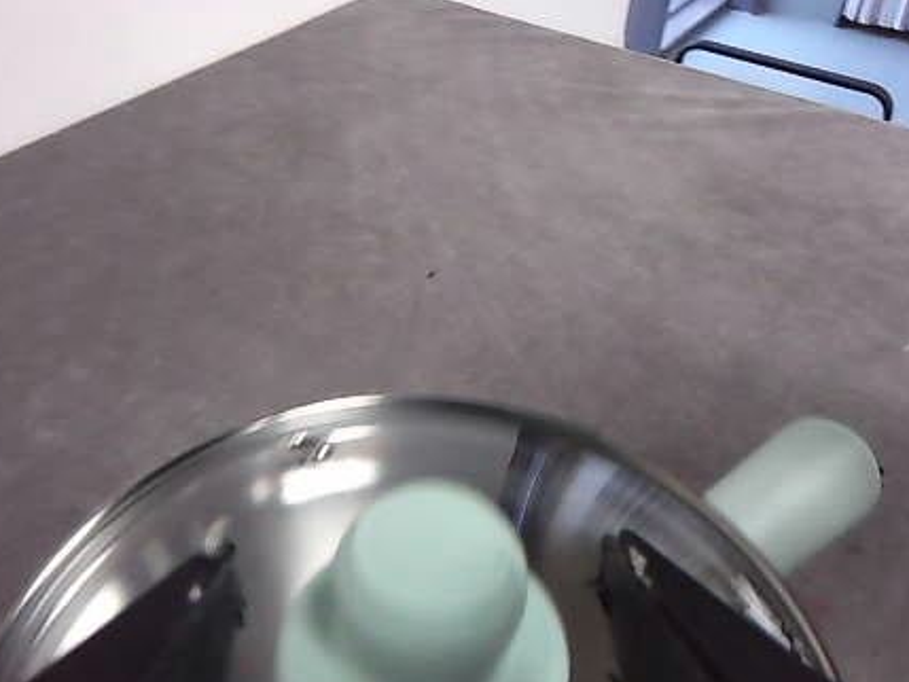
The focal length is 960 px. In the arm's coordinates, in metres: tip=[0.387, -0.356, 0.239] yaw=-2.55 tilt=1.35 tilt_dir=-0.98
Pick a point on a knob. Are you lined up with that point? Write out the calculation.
Knob: at (431, 642)
Spot straight below the gripper: (427, 641)
Gap right in the picture ≈ 0.000 m
Gap up in the picture ≈ 0.000 m
Picture right, in the arm's axes = (cos(yaw), sin(yaw)) = (cos(-2.55), sin(-2.55)) = (-0.830, -0.558)
Picture up, in the arm's axes = (-sin(yaw), cos(yaw)) = (0.558, -0.830)
Move = gap right * picture right + gap up * picture up = 0.000 * (-0.830, -0.558) + 0.000 * (0.558, -0.830) = (0.000, 0.000) m
New position = tip + move = (0.387, -0.356) + (0.000, 0.000) = (0.387, -0.356) m
Length of the move = sqrt(0.000^2 + 0.000^2) = 0.000 m
Lined up (within 0.02 m)? 0.000 < 0.02, so yes
